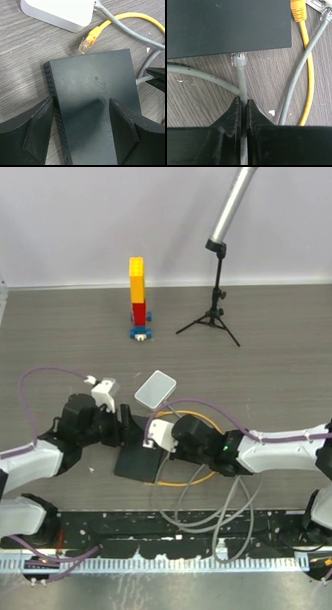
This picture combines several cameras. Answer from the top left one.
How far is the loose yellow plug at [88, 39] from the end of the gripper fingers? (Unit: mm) About 68 millimetres.
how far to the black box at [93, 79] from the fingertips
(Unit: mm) About 25 millimetres.
